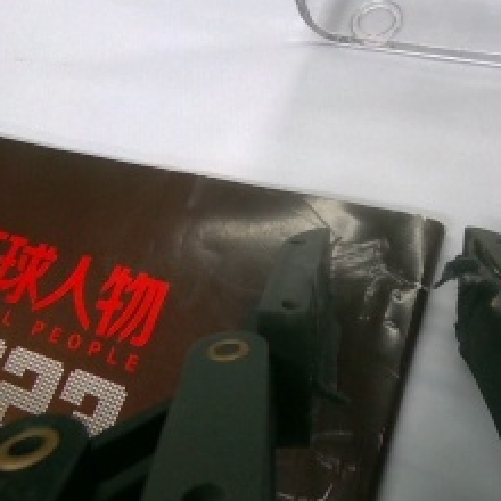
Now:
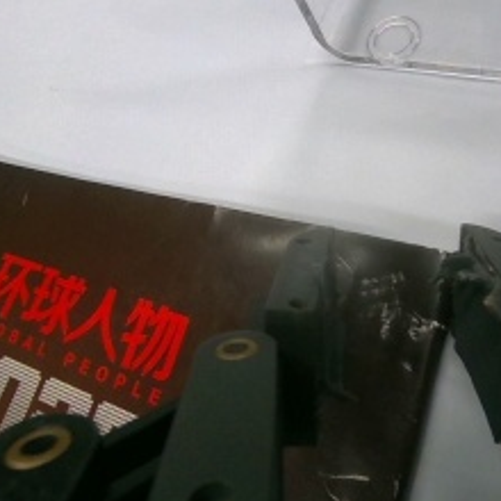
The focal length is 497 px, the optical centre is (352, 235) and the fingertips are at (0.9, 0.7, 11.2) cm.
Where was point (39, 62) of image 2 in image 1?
[4, 31]
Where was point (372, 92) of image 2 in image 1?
[356, 70]
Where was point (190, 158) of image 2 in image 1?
[168, 129]
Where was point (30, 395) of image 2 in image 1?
out of view
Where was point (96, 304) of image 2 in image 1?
[69, 271]
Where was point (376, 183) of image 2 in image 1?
[359, 155]
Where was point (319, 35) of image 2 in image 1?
[306, 13]
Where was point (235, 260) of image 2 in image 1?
[217, 229]
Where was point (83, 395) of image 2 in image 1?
[52, 363]
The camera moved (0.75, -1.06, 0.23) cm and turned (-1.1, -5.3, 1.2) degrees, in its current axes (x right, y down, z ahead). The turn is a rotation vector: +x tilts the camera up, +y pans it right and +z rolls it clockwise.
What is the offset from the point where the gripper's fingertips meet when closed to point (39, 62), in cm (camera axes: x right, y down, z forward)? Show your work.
In image 1: (4, 31)
Lens distortion: small
Without the rotation = (4, 31) rotated by (1.1, 5.3, -1.2) degrees = (62, 38)
Shift in y = 38 − 62 = -24 px
Pixels from centre = 38 − 235 = -197 px
Depth = (focal length × move down − pixels from centre × move ahead) / shift = (497 × (-1.06) − (-197) × 0.23) / (-24) = (-526.82 − (-45.31)) / (-24) = -481.51 / (-24) = 20.1 cm
Right of the camera ≈ -12.8 cm
Down from the camera ≈ -7.1 cm
Offset = (right, down, depth) − fingertips = (-12.8, -7.1, 20.1) − (0.9, 0.7, 11.2) = (-13.7, -7.8, 8.9) cm
Between the fingers? no
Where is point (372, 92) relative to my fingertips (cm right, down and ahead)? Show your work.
In image 1: (356, 70)
Lens distortion: small
Without the rotation = (356, 70) rotated by (1.1, 5.3, -1.2) degrees = (399, 58)
Shift in y = 58 − 92 = -34 px
Pixels from centre = 58 − 235 = -177 px
Depth = (focal length × move down − pixels from centre × move ahead) / shift = (497 × (-1.06) − (-177) × 0.23) / (-34) = (-526.82 − (-40.71)) / (-34) = -486.11 / (-34) = 14.3 cm
Right of the camera = (x − centre x) × depth / focal length = (372 − 352) × 14.3 / 497 = 0.6 cm
Down from the camera = (y − centre y) × depth / focal length = (92 − 235) × 14.3 / 497 = -4.1 cm
Offset = (right, down, depth) − fingertips = (0.6, -4.1, 14.3) − (0.9, 0.7, 11.2) = (-0.3, -4.8, 3.1) cm
Between the fingers? no
